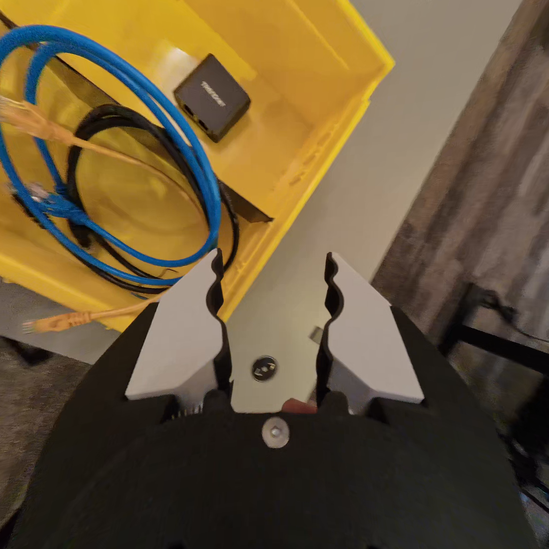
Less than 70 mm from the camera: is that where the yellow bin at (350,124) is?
No.
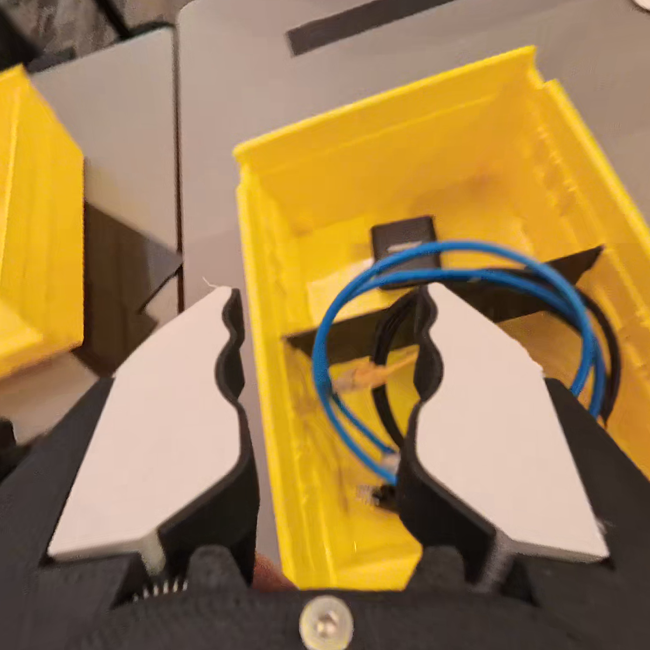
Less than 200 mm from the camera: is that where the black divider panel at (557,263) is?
No.
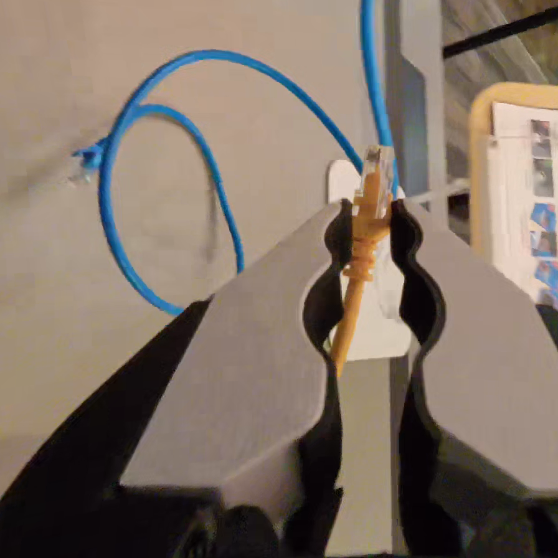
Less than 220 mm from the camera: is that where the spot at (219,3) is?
No.
